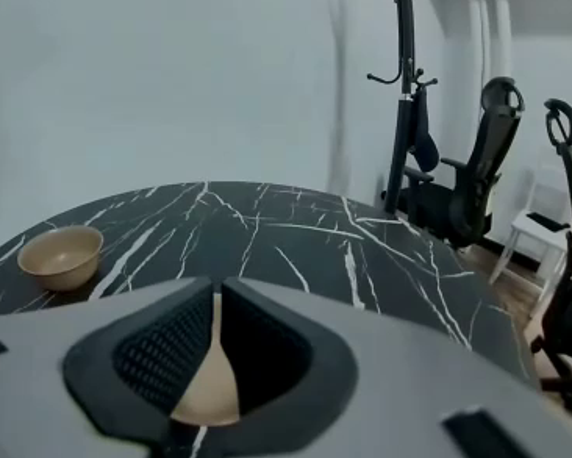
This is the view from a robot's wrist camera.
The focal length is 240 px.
### Does the black coat stand at column 399, row 5 or the surface at column 47, row 69 sit farther from the camera? Answer in JSON.
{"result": "black coat stand at column 399, row 5"}

### What margin of depth does the surface at column 394, row 22 have over the surface at column 249, row 144 in millimetres? Roughly is fine. Answer in JSON.
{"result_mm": 168}

### Which has more distance from the camera: the surface at column 280, row 39 or the surface at column 128, row 164? Answer in JSON.
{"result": "surface at column 280, row 39"}

### Of the two, the surface at column 386, row 114 and the surface at column 294, row 47, which is closest to the camera? Answer in JSON.
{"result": "surface at column 294, row 47"}

### Using depth, how far is the surface at column 294, row 47 from the surface at column 128, row 164 in millimetres? Roughly is fine. Answer in JSON.
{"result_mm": 756}

### what's the real distance the black coat stand at column 399, row 5 to the surface at column 394, row 22
Report lengths in millimetres. Roughly is fine. Answer in JSON.
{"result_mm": 589}

